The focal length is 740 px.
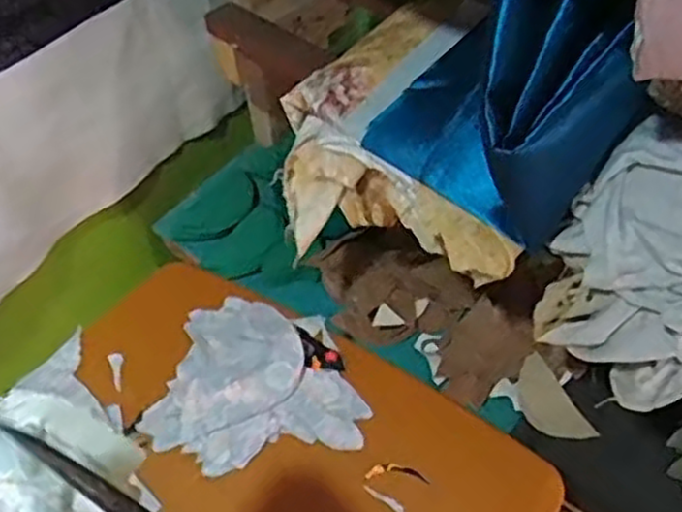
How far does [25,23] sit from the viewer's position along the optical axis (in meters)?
0.773

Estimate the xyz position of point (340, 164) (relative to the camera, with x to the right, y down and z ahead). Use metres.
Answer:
(0.001, -0.080, 0.663)

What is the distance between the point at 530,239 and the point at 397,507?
10.09 inches

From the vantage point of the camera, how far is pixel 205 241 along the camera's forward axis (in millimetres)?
949

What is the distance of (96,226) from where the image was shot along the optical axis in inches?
41.08

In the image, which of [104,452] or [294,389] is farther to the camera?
[294,389]

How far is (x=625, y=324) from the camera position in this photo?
560 millimetres

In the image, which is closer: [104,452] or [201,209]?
[104,452]

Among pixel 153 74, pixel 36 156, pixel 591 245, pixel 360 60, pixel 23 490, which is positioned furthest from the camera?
pixel 153 74

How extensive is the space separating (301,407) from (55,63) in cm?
44.6

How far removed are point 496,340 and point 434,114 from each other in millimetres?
324

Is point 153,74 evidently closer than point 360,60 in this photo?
No

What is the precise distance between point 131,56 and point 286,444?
19.74 inches

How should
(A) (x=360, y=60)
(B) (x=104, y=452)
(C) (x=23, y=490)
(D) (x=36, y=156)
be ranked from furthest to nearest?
1. (D) (x=36, y=156)
2. (A) (x=360, y=60)
3. (B) (x=104, y=452)
4. (C) (x=23, y=490)

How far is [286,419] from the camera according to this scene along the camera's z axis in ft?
2.234

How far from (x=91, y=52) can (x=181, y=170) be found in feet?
0.833

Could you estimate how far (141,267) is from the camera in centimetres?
108.8

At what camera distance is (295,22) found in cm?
91.3

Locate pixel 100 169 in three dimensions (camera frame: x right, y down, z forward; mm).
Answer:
(-290, -105, 955)

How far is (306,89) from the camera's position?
0.673 metres

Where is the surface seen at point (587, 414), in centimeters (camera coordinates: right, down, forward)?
(26.5, 17.0, 77.0)

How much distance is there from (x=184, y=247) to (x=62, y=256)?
0.178 metres

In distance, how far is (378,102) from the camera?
25.42 inches
